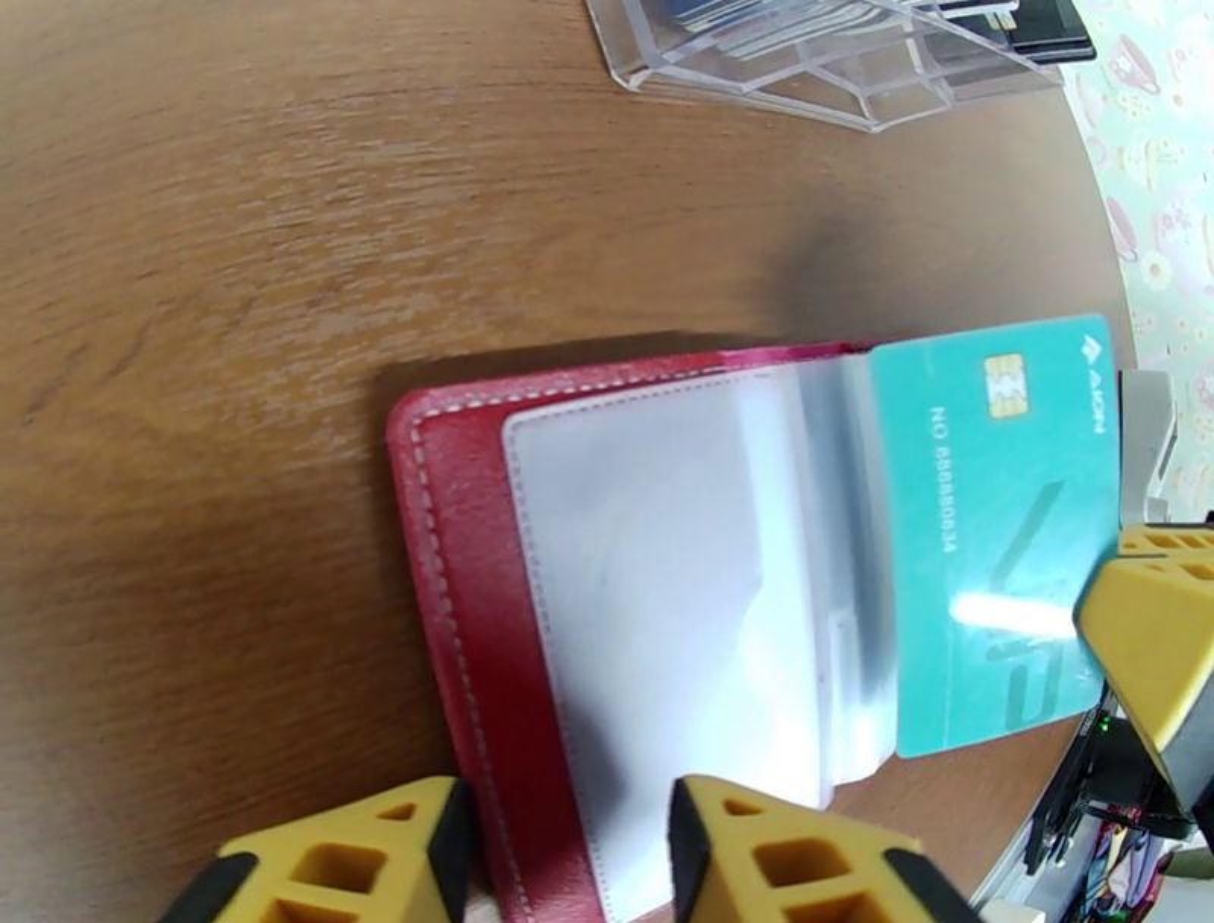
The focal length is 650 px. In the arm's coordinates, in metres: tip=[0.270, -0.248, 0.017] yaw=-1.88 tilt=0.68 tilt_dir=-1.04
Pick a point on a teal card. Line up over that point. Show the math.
Teal card: pixel (993, 532)
Going straight down, the gripper lands at: (576, 780)
Error right in the picture ≈ 0.068 m
Error up in the picture ≈ 0.039 m
Picture right, in the arm's axes = (cos(yaw), sin(yaw)) = (cos(-1.88), sin(-1.88)) = (-0.304, -0.953)
Picture up, in the arm's axes = (-sin(yaw), cos(yaw)) = (0.953, -0.304)
Move = error right × picture right + error up × picture up = 0.068 × (-0.304, -0.953) + 0.039 × (0.953, -0.304) = (0.016, -0.077) m
Goal = tip + move = (0.270, -0.248) + (0.016, -0.077) = (0.286, -0.325) m
Length of the move = √(0.016² + (-0.077)²) = 0.079 m
Lined up before moving (within 0.02 m)? 0.079 ≥ 0.02, so no
